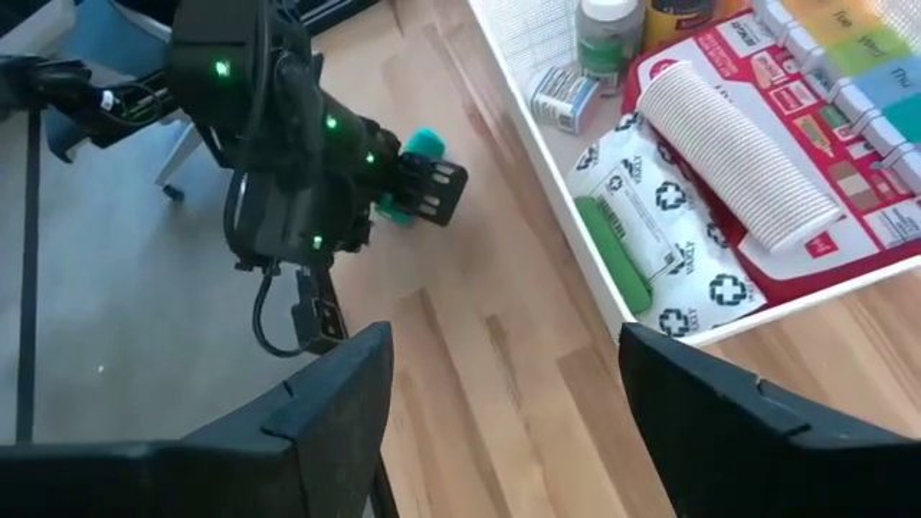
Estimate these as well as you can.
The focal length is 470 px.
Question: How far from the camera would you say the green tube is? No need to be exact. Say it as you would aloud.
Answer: Three hundred sixty-six millimetres.

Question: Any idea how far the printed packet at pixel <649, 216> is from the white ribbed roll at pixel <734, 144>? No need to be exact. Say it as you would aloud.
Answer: Seventy-five millimetres.

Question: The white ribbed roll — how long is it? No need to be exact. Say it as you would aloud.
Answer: One hundred sixty-seven millimetres.

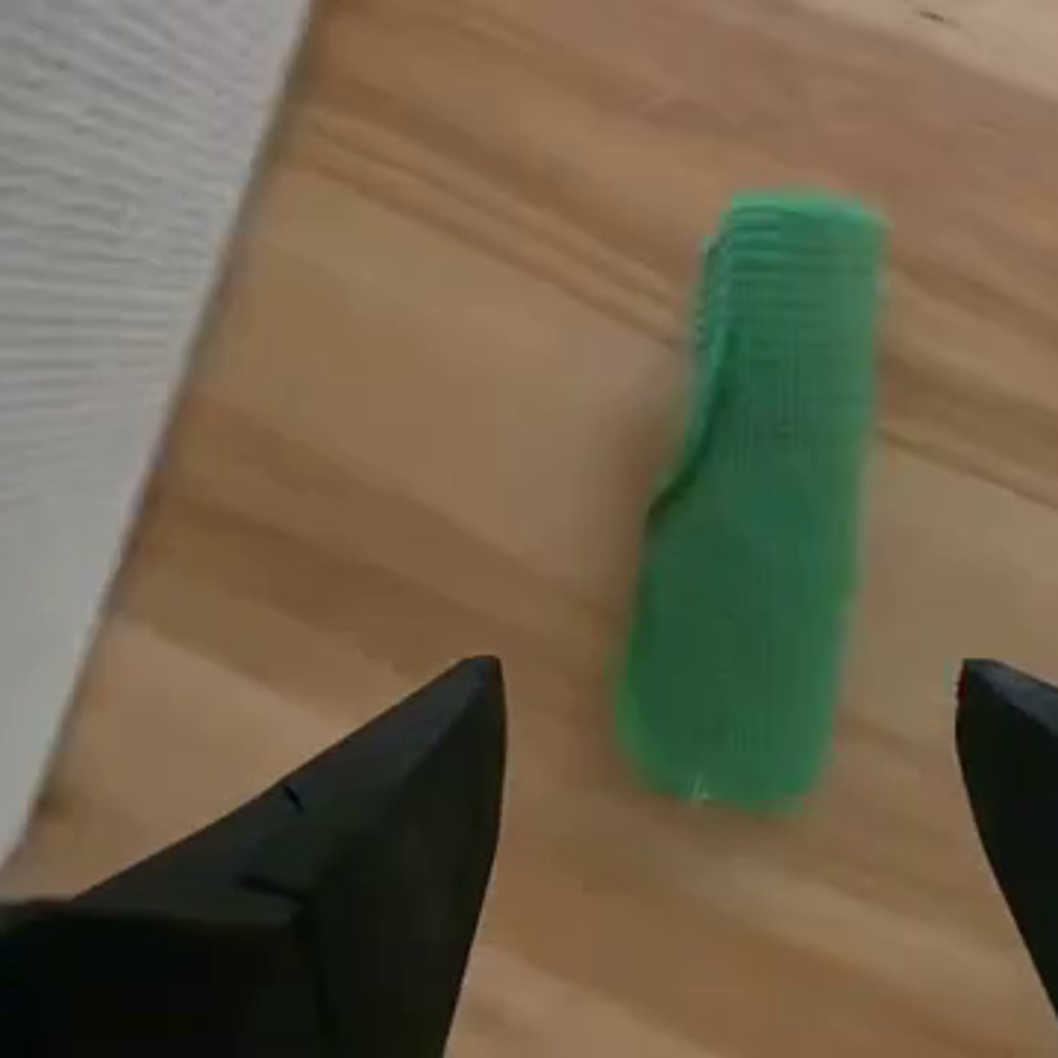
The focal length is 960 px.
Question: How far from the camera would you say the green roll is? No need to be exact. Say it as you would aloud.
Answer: One hundred fifty-five millimetres.

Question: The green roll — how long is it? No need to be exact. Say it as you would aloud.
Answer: One hundred two millimetres.

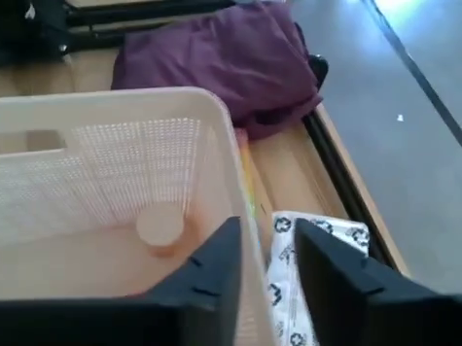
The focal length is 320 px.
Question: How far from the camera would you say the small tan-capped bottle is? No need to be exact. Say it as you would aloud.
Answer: Three hundred four millimetres.

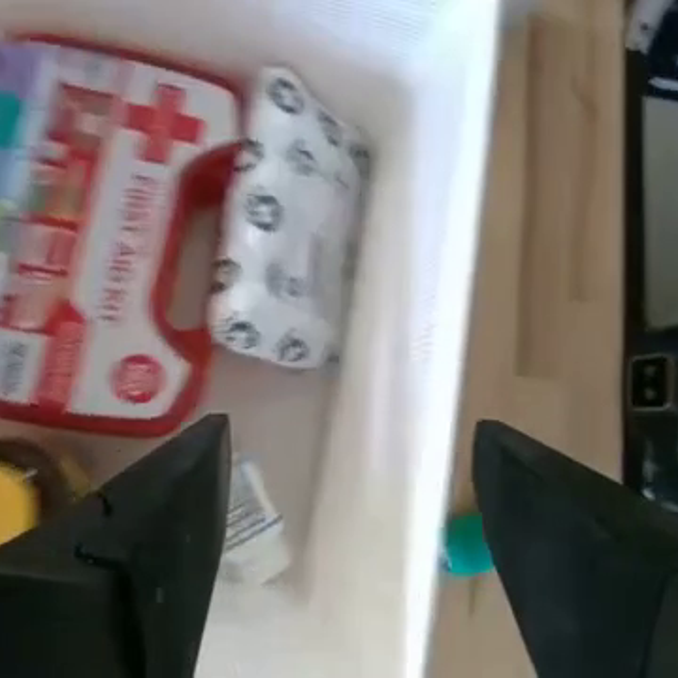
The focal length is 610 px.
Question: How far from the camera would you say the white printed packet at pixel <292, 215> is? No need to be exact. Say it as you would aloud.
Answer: Three hundred eighty-nine millimetres.

